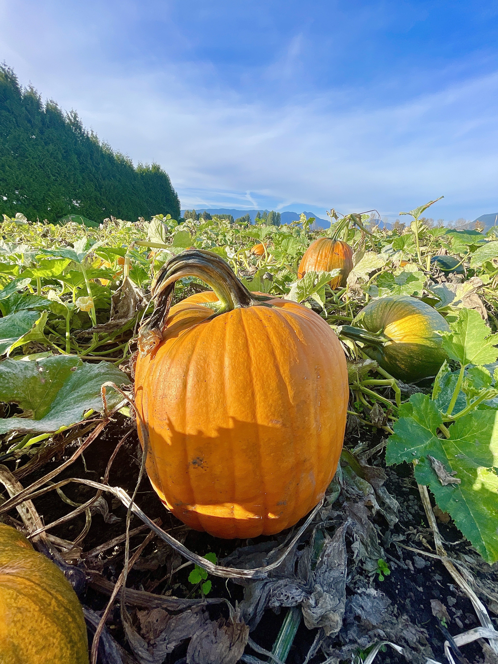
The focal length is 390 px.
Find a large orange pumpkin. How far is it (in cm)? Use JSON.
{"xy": [238, 403], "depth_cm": 51.9}
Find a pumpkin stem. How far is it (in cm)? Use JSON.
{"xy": [204, 273], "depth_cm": 56.2}
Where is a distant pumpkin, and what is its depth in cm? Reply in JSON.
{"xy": [327, 259], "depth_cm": 151.5}
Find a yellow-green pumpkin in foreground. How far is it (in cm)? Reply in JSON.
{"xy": [400, 337], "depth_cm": 89.0}
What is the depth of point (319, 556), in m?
0.576
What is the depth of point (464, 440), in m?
0.577
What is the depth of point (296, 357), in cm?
53.7
